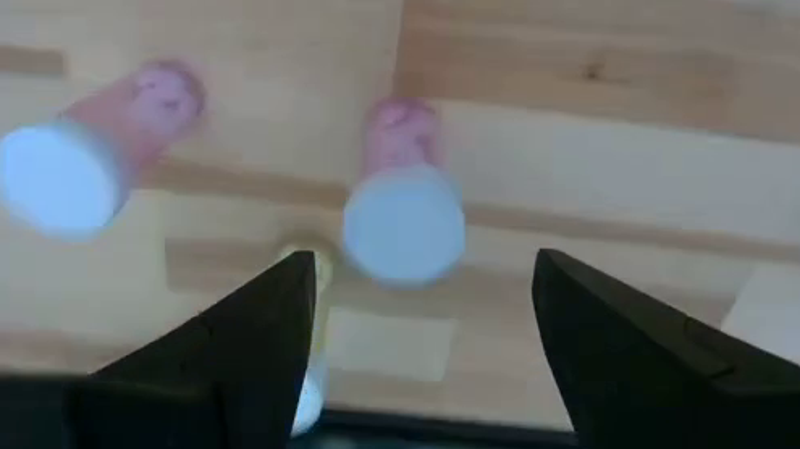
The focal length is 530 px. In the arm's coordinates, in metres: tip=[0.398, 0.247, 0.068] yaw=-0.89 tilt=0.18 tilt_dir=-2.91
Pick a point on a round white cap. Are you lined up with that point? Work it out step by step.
Round white cap: pixel (57, 175)
Going straight down, the gripper lands at: (427, 259)
Gap right in the image ≈ -0.075 m
Gap up in the image ≈ 0.019 m
Image right, in the arm's axes = (cos(yaw), sin(yaw)) = (cos(-0.89), sin(-0.89)) = (0.629, -0.777)
Image up, in the arm's axes = (-sin(yaw), cos(yaw)) = (0.777, 0.629)
Move = gap right × image right + gap up × image up = -0.075 × (0.629, -0.777) + 0.019 × (0.777, 0.629) = (-0.032, 0.070) m
New position = tip + move = (0.398, 0.247) + (-0.032, 0.070) = (0.366, 0.317) m
Distance to move = √((-0.032)² + 0.070²) = 0.077 m
Lined up (within 0.02 m)? 0.077 ≥ 0.02, so no
